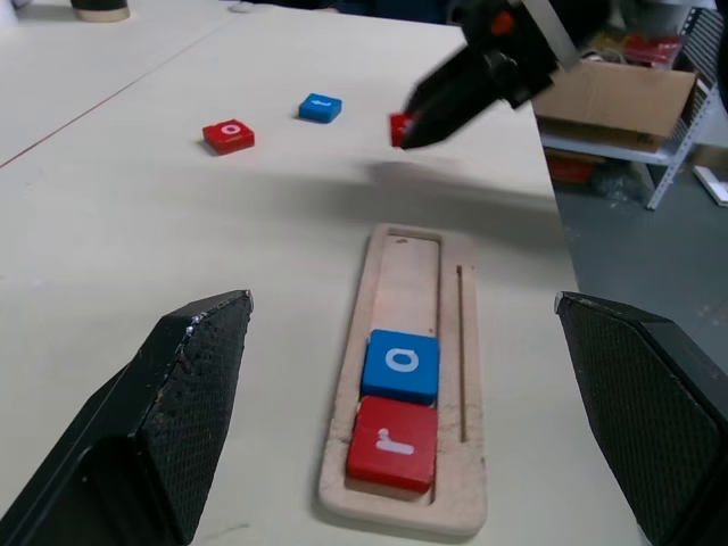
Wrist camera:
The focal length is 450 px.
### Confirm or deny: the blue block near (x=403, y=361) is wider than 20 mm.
Yes

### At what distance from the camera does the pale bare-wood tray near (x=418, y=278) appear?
The pale bare-wood tray near (x=418, y=278) sits about 251 mm away.

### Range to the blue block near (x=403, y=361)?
Somewhere near 196 mm.

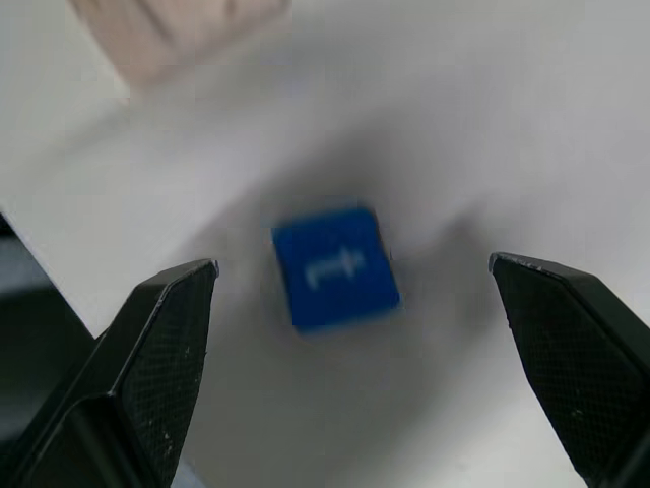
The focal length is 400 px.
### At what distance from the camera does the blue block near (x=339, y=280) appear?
The blue block near (x=339, y=280) sits about 120 mm away.

